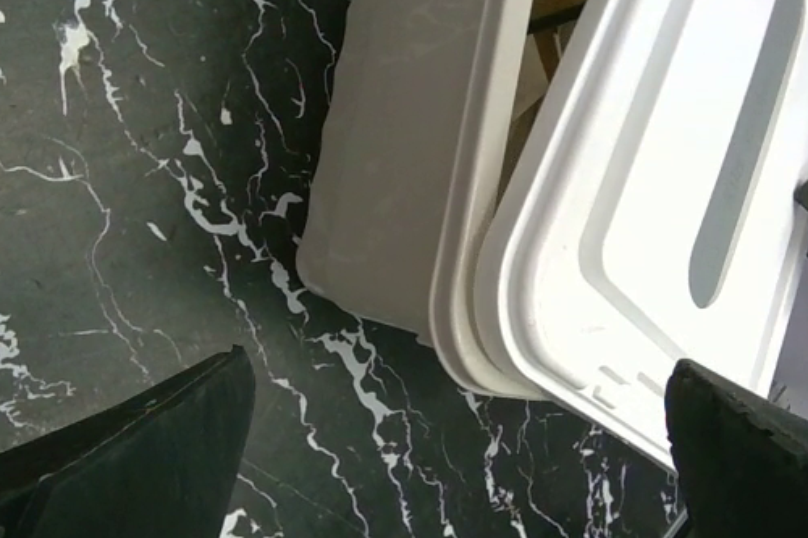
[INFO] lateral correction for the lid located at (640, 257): right: 6.4 cm
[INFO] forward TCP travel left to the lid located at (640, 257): 8.0 cm
